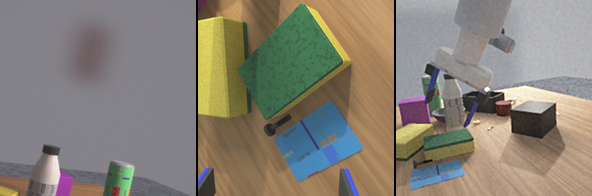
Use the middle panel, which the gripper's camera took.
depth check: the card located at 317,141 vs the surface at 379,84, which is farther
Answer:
I think the card located at 317,141.
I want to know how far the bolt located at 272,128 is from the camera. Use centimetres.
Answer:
Its depth is about 24.2 centimetres.
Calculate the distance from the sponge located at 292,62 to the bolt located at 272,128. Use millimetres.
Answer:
Best guess: 83 millimetres.
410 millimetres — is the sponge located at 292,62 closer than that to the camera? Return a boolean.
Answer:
true
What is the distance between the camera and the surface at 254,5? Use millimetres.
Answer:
About 245 millimetres from the camera.
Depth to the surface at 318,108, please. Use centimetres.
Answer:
Estimated at 22.1 centimetres.
